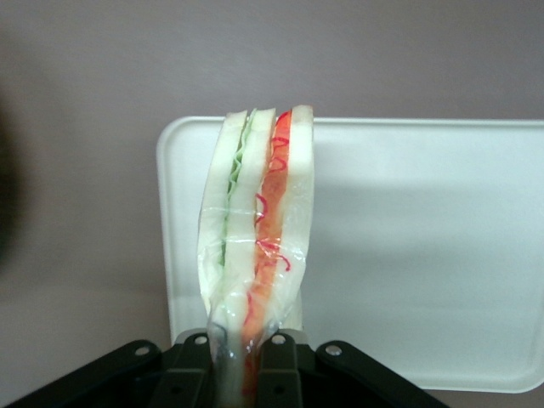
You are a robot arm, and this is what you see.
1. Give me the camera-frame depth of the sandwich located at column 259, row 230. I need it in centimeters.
13.6 centimeters
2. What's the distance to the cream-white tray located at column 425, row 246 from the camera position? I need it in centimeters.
30.9 centimeters
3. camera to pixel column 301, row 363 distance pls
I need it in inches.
4.3 inches
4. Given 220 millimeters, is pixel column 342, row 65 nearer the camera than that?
no
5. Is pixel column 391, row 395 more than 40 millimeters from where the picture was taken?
yes
